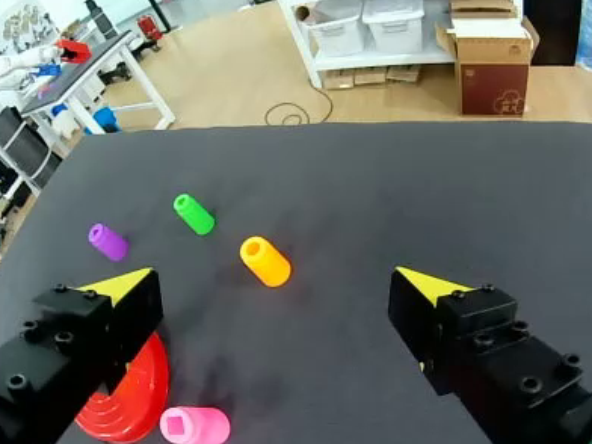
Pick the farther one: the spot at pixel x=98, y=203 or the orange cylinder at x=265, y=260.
the spot at pixel x=98, y=203
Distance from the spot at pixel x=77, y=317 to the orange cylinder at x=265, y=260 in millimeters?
approx. 230 millimeters
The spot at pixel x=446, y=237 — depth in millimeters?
approx. 287 millimeters
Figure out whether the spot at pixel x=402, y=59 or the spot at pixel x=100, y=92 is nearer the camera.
the spot at pixel x=402, y=59
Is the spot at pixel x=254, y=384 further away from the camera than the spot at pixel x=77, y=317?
yes
